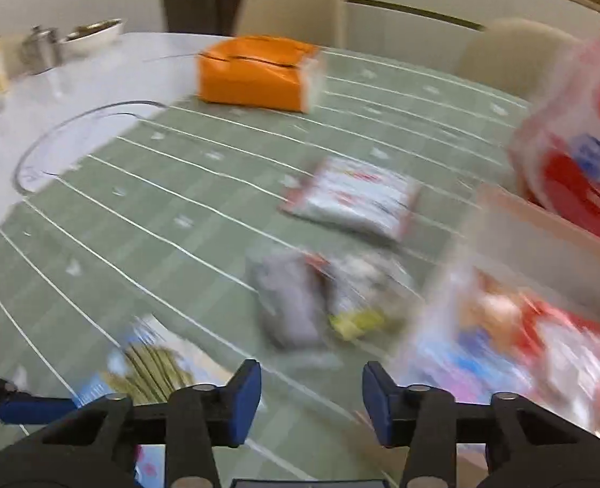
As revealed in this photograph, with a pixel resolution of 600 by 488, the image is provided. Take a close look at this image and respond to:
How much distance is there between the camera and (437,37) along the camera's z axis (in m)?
1.142

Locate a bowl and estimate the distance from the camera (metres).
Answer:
(90,31), 0.874 metres

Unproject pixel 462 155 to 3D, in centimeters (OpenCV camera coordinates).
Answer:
(18.5, -10.4, 42.5)

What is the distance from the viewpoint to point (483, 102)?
0.493m

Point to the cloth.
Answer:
[144, 212]

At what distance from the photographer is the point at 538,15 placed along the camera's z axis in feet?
2.935

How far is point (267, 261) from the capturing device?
313 mm

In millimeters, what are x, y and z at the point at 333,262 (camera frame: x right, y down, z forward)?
(25, 14, 299)

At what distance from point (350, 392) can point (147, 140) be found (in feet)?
1.278

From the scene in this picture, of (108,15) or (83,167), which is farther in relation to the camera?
(108,15)

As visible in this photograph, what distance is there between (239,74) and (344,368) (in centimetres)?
39.2

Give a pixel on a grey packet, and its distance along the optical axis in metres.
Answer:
(289,299), 0.287 metres

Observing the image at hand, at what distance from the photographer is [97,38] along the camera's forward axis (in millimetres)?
829

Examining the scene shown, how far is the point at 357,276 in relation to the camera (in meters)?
0.274

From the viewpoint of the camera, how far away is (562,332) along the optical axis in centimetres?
22.2

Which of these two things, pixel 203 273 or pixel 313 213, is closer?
pixel 203 273

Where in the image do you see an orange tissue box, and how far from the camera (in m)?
[251,73], 0.474 m

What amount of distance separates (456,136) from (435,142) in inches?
1.41

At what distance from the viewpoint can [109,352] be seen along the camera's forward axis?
0.253 metres

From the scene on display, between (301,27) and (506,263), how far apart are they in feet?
3.983

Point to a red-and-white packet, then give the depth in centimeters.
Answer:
(352, 196), 34.3 centimeters

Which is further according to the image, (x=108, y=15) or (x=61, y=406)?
(x=108, y=15)
